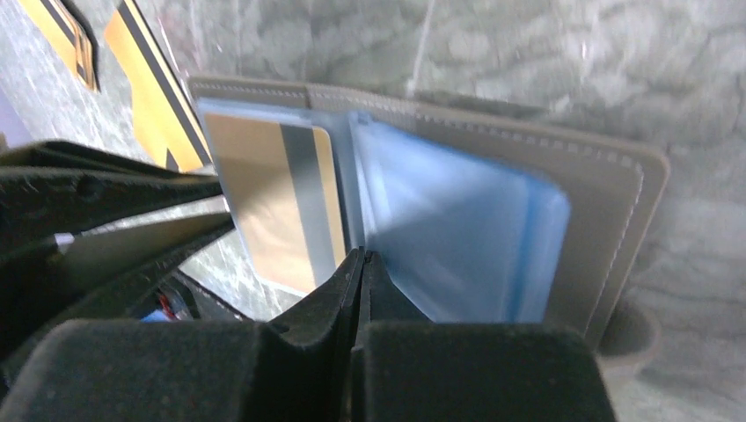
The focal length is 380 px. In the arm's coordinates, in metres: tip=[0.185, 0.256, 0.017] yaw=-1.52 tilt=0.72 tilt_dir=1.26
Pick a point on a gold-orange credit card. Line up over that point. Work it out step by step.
Gold-orange credit card: at (169, 136)
Going straight down, the gripper lands at: (376, 247)
Error right in the picture ~ -0.154 m
Error up in the picture ~ 0.006 m
Picture right, in the arm's axes = (cos(yaw), sin(yaw)) = (cos(-1.52), sin(-1.52)) = (0.051, -0.999)
Picture up, in the arm's axes = (-sin(yaw), cos(yaw)) = (0.999, 0.051)
Move = error right * picture right + error up * picture up = -0.154 * (0.051, -0.999) + 0.006 * (0.999, 0.051) = (-0.002, 0.154) m
Goal = tip + move = (0.185, 0.256) + (-0.002, 0.154) = (0.183, 0.410) m
Distance to move = sqrt((-0.002)**2 + 0.154**2) = 0.154 m
Lined up already (within 0.02 m)? 0.154 >= 0.02, so no
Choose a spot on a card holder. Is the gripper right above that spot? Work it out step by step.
Card holder: at (610, 171)
Going straight down, the gripper lands at: (376, 247)
Error right in the picture ~ 0.067 m
Error up in the picture ~ 0.061 m
Picture right, in the arm's axes = (cos(yaw), sin(yaw)) = (cos(-1.52), sin(-1.52)) = (0.051, -0.999)
Picture up, in the arm's axes = (-sin(yaw), cos(yaw)) = (0.999, 0.051)
Move = error right * picture right + error up * picture up = 0.067 * (0.051, -0.999) + 0.061 * (0.999, 0.051) = (0.064, -0.064) m
Goal = tip + move = (0.185, 0.256) + (0.064, -0.064) = (0.249, 0.192) m
Distance to move = sqrt(0.064**2 + (-0.064)**2) = 0.091 m
Lined up (within 0.02 m)? 0.091 >= 0.02, so no
